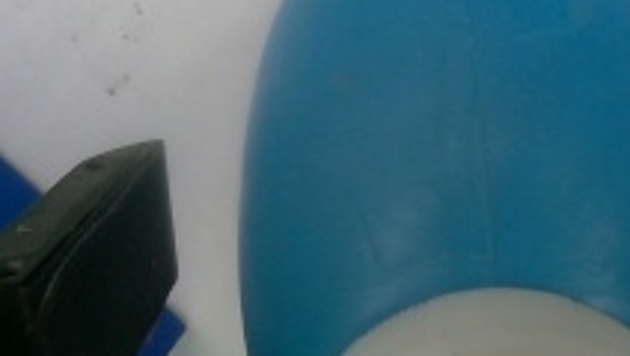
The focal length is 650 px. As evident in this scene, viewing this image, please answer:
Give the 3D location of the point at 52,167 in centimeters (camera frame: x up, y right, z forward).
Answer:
(0.4, -9.5, 24.3)

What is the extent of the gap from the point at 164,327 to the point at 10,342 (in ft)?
0.616

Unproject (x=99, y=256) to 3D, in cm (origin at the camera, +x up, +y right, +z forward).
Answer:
(-1.0, -2.7, 8.3)

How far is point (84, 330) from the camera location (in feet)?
0.262

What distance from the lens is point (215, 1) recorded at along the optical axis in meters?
0.213

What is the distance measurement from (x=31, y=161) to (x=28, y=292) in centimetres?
19.0

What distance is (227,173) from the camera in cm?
23.3

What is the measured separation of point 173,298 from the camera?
10.00 inches

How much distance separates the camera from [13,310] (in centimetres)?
6.9

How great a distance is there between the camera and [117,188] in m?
0.090

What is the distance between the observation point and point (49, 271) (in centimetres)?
7.3

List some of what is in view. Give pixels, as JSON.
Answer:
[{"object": "bottle", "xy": [473, 120]}]

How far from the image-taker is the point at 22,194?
0.239 metres
